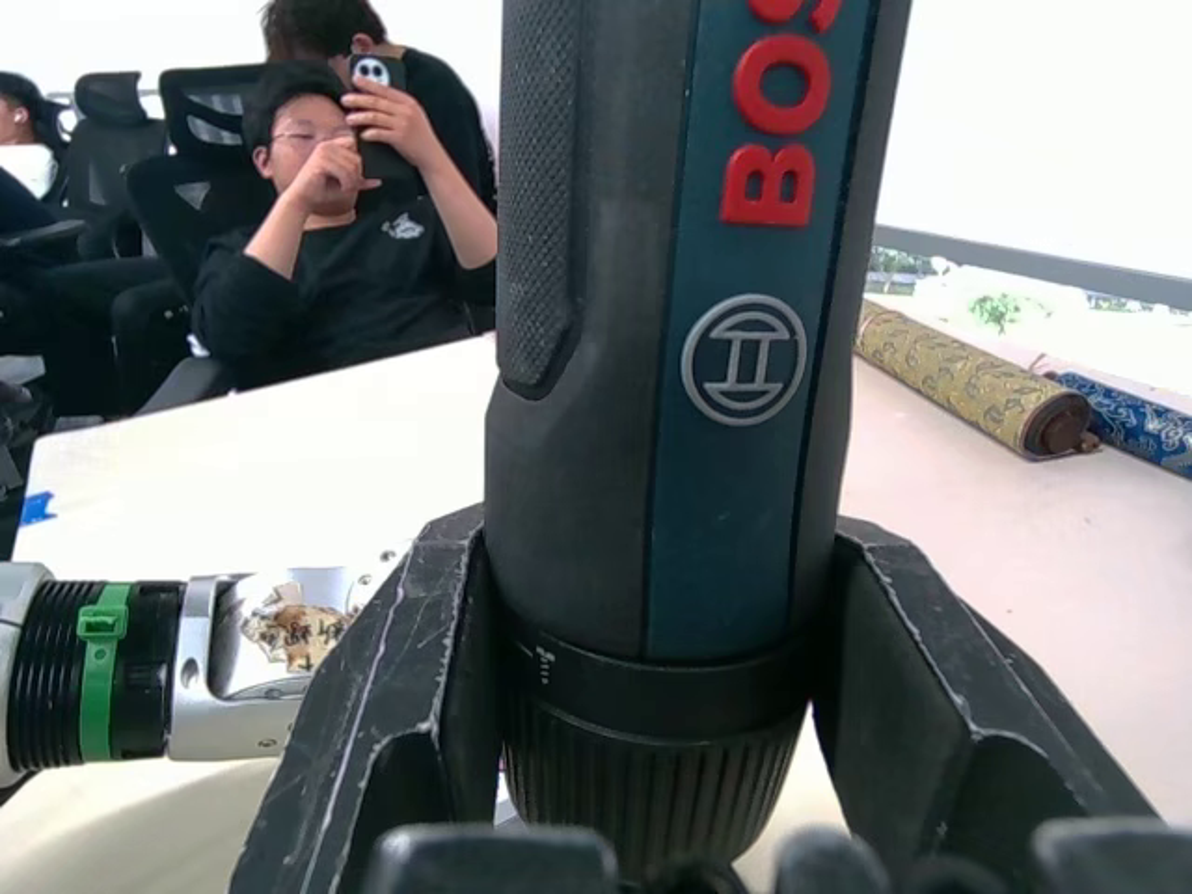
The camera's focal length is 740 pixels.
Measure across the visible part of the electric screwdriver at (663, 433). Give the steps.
Actual size: about 3.4 cm
Endpoints: (486, 426), (845, 441)
Apparent size = sqrt((845 - 486)^2 + (441 - 426)^2) = 359 px
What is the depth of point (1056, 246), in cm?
73.5
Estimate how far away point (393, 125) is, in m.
1.035
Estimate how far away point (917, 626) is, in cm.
6.5
